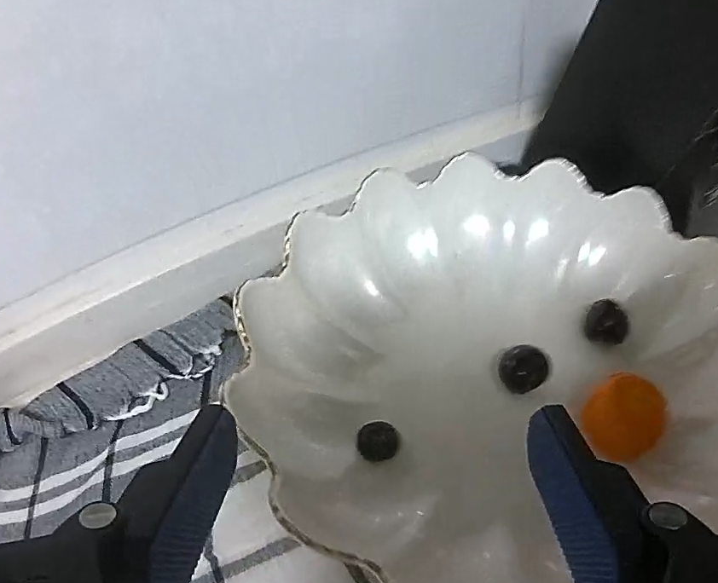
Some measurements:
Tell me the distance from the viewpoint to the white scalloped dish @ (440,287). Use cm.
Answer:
approx. 33.6 cm
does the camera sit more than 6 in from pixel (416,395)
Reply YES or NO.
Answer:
YES
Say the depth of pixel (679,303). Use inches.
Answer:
approx. 10.9 in
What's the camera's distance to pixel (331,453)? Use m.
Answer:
approx. 0.252 m
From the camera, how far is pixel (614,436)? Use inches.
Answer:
approx. 9.1 in
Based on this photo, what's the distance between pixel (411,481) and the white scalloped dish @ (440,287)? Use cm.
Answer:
approx. 13.2 cm
